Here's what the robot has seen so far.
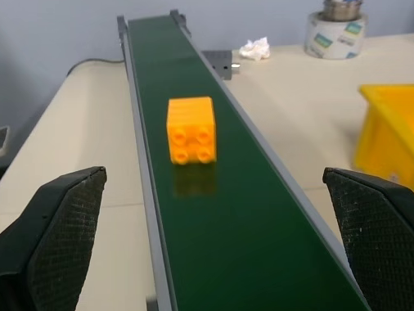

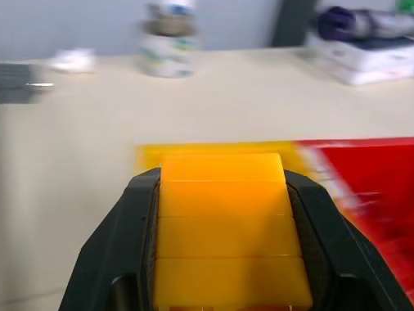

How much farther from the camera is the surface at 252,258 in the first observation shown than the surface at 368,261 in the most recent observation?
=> 0.09m
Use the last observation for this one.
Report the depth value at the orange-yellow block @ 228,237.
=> 0.08m
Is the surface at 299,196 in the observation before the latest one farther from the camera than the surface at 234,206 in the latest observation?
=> yes
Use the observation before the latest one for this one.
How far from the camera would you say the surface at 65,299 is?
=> 0.07m
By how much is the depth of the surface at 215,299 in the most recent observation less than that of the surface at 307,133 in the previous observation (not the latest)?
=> 0.31m
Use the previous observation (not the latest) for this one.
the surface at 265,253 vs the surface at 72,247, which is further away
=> the surface at 265,253
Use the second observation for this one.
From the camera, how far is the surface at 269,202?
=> 0.08m
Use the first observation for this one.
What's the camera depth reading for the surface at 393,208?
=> 0.07m
